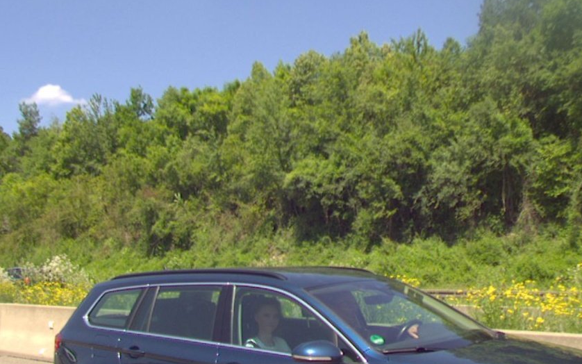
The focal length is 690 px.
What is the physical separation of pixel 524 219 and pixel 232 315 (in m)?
31.6

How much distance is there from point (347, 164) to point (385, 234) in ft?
15.9

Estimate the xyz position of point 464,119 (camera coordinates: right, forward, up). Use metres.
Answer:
(9.49, 38.68, 3.24)

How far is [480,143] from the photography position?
35.1 metres

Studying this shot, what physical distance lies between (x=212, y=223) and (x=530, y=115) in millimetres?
22165

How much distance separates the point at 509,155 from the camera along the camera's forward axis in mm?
34495

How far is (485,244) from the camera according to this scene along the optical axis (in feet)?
111

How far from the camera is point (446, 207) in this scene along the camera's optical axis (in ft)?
120

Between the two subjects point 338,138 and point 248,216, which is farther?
point 248,216

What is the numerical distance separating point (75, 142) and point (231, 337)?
6904 cm

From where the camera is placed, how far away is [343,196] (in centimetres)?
4052

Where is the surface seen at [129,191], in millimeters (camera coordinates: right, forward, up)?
(-13291, 56669, -741)

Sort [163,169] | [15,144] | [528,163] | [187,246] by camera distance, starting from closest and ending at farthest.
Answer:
[528,163]
[187,246]
[163,169]
[15,144]

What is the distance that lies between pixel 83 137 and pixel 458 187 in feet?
152

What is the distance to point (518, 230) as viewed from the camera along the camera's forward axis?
110 ft

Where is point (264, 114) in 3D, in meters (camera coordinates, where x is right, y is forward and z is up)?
(-1.74, 46.39, 4.28)

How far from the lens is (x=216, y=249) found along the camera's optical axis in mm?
46161

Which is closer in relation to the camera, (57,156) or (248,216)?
(248,216)

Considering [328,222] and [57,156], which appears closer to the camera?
[328,222]

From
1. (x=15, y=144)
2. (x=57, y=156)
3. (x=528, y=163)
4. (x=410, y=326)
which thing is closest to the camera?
(x=410, y=326)

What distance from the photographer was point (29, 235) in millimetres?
70100

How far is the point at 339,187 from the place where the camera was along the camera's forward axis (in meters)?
40.7

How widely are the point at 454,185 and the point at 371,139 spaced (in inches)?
227
